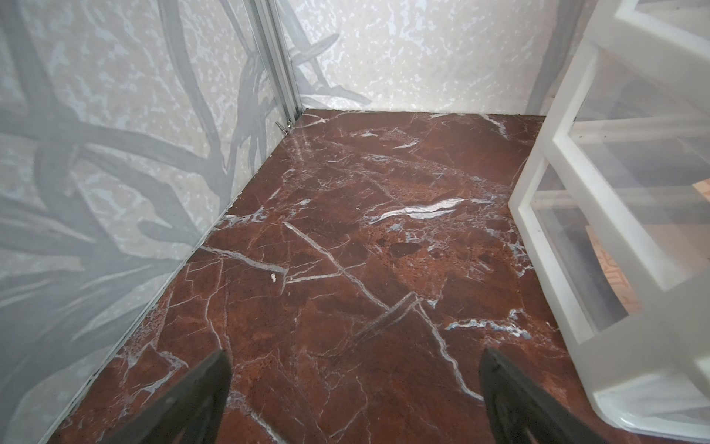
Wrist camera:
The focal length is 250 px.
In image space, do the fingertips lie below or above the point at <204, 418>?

The fingertips appear above the point at <204, 418> in the photo.

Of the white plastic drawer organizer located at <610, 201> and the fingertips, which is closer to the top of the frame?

The white plastic drawer organizer located at <610, 201> is nearer the top of the frame than the fingertips.

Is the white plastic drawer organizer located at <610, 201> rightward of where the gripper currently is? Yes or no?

Yes

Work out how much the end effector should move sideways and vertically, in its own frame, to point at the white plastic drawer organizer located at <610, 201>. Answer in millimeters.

Move 133 millimeters to the right and 38 millimeters up.

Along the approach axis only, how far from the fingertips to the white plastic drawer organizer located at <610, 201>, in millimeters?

Estimated 57 millimeters.

